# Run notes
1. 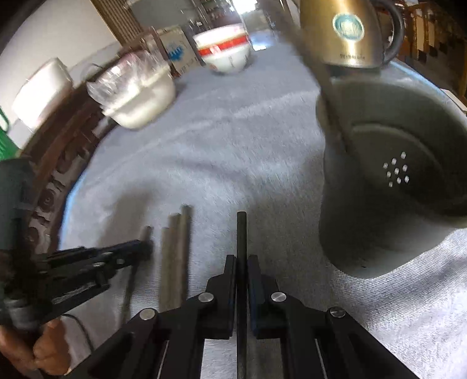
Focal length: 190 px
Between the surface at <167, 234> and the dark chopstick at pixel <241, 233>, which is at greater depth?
The surface at <167, 234>
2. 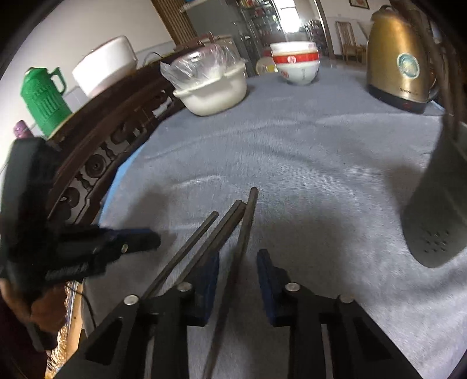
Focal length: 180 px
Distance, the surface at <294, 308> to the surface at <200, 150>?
Roughly 267 mm
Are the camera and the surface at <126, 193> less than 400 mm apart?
Yes
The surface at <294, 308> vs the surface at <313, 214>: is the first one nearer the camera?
Yes
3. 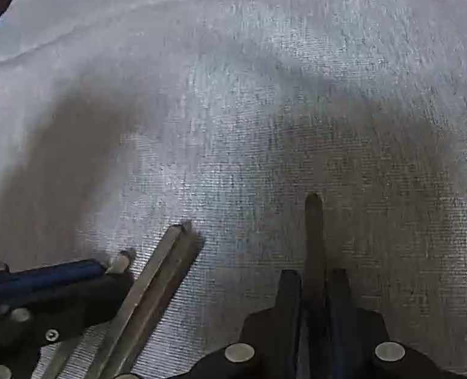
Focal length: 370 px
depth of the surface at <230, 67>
Roughly 177 mm
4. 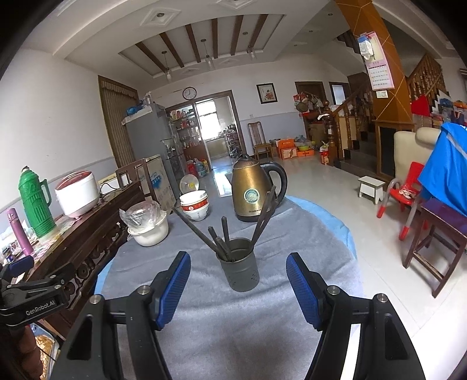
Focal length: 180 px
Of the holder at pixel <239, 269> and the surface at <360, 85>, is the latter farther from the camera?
Yes
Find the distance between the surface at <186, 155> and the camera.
Roughly 4356 mm
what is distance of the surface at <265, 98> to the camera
Roughly 4141 mm
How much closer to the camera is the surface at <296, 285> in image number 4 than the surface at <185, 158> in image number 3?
65 mm
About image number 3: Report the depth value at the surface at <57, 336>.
Roughly 115 mm
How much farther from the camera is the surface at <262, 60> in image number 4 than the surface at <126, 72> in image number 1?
3260 mm
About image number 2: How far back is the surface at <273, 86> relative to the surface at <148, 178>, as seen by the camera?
Roughly 88 mm
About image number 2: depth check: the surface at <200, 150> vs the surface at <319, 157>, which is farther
The surface at <200, 150>
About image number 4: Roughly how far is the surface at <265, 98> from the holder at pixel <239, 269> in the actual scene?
Roughly 4910 mm
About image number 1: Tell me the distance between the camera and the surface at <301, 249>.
Roughly 122 mm
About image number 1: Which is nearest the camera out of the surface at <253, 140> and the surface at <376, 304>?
The surface at <376, 304>
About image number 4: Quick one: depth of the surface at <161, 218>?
Roughly 649 mm
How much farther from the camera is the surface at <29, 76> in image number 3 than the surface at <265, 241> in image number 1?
109 mm
